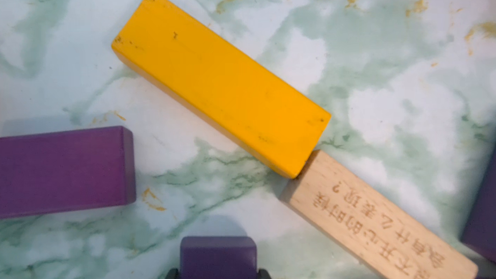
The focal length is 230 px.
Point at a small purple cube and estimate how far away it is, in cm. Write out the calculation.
Position in the image: (64, 171)
Edges: (43, 134), (51, 212)
Size in the image = sqrt((51 - 43)^2 + (212 - 134)^2) = 78 px
Real size: about 2.8 cm
Distance from the camera = focal length * real size / size in the image = 230 * 2.8 / 78 = 8.3 cm
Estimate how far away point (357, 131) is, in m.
0.113
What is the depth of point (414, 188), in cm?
11.1
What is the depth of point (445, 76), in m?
0.118
